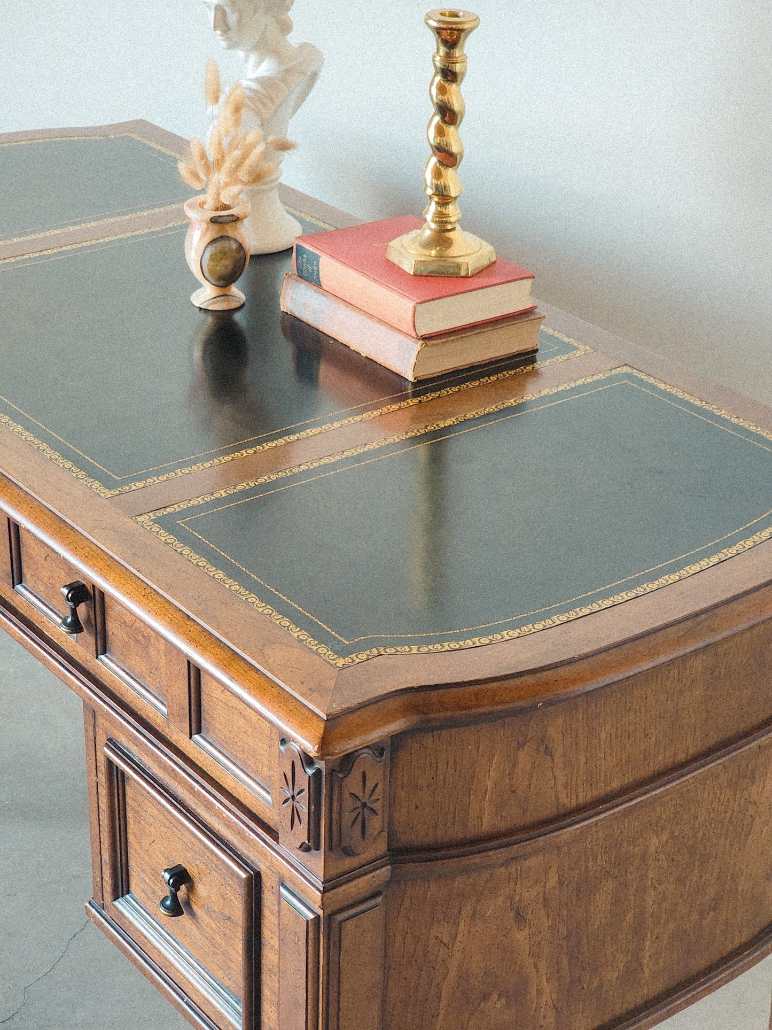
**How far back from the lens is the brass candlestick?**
about 1.67 m

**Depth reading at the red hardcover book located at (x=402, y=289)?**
about 1.63 m

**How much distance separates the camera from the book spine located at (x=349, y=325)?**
about 1.69 m

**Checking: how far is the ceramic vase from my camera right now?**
about 1.74 m

